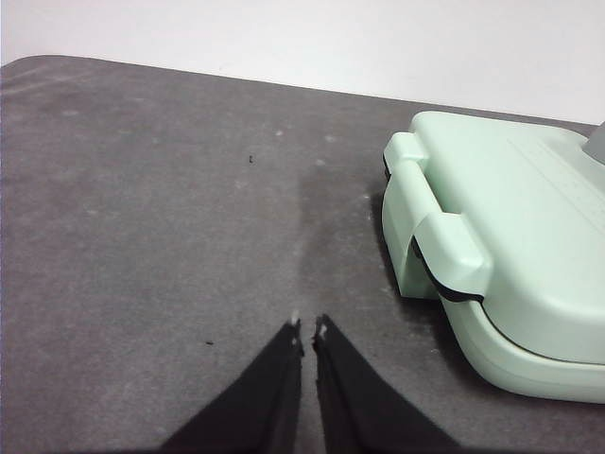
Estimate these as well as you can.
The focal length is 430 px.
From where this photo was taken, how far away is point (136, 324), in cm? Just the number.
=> 25.9
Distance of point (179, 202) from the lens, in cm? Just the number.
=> 37.1
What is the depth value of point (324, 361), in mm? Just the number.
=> 99
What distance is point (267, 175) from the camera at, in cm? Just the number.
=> 43.3
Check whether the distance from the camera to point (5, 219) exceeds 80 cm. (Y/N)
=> N
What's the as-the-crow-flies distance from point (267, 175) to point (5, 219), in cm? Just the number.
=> 22.0
